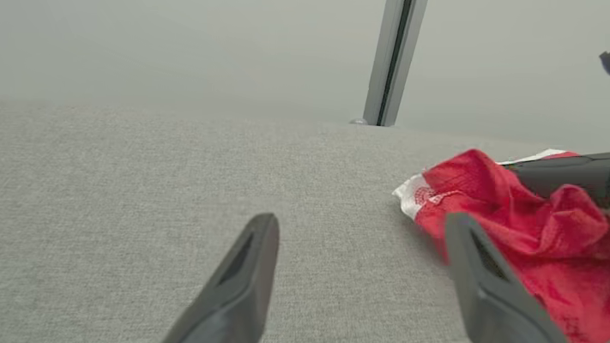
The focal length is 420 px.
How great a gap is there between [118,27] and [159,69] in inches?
3.23

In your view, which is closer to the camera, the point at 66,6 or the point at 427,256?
the point at 427,256

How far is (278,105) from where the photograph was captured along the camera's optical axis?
793mm

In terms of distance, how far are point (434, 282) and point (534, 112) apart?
0.698 metres

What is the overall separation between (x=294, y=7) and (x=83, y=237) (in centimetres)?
55.1

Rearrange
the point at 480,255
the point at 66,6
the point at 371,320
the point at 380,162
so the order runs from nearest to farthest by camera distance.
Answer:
1. the point at 480,255
2. the point at 371,320
3. the point at 380,162
4. the point at 66,6

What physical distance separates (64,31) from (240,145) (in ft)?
1.619

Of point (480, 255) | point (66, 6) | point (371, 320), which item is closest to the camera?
point (480, 255)

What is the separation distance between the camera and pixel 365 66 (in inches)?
29.91

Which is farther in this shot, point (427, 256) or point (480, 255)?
point (427, 256)

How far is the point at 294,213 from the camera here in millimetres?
292

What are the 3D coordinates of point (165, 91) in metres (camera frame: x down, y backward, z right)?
(-0.136, -0.773, -0.235)

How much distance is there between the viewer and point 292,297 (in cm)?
22.7

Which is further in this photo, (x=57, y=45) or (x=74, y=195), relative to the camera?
(x=57, y=45)

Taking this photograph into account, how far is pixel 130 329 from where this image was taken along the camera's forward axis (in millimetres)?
206

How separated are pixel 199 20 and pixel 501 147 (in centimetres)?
51.1

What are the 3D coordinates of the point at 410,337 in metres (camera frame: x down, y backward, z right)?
(0.087, -0.210, 0.055)

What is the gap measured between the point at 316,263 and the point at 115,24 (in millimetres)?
616

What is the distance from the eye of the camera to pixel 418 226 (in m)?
0.291

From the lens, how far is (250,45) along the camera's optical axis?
28.91 inches

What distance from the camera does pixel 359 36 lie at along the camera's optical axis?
2.398 feet

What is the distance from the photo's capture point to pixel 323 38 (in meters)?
0.731

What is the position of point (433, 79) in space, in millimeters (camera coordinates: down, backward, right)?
(-171, -759, 236)
